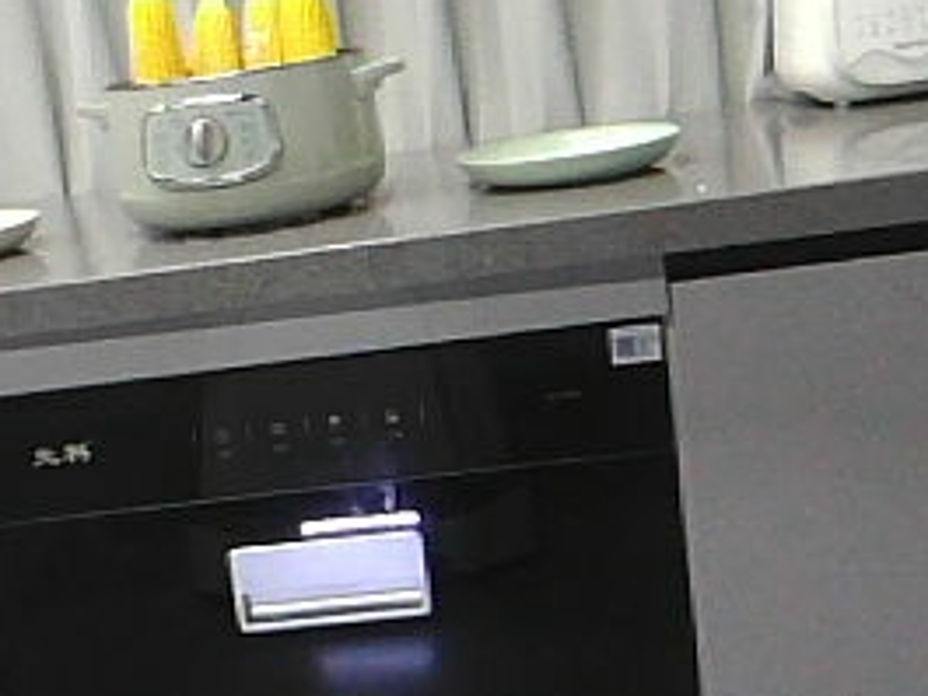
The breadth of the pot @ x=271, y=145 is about 0.4 feet.
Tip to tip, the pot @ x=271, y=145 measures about 0.7 feet.
